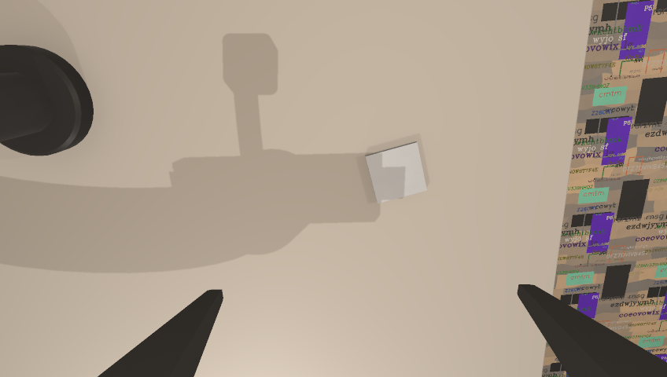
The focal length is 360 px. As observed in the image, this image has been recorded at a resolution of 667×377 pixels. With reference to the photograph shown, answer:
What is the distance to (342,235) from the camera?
36.6 cm

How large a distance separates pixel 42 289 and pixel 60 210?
0.323ft

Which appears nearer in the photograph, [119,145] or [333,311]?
[119,145]

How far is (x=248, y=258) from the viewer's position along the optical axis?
0.373 metres

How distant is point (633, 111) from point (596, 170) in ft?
0.580

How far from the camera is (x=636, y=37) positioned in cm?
92.2

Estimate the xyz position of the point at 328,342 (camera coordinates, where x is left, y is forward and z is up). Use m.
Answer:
(0.006, 0.411, -0.173)

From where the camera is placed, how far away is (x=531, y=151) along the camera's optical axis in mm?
341

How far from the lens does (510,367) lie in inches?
16.90

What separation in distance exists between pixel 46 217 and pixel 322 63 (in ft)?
0.999

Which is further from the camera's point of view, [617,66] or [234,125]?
[617,66]

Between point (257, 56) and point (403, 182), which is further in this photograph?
point (403, 182)

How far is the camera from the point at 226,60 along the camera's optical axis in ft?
1.012

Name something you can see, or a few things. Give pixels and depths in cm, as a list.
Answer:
- tile (396, 172): 34.1 cm

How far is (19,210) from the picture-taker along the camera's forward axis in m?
0.350

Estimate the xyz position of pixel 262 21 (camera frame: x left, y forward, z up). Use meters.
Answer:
(0.058, 0.299, 0.137)

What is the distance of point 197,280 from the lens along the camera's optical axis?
38.0 cm

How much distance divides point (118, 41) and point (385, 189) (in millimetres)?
262
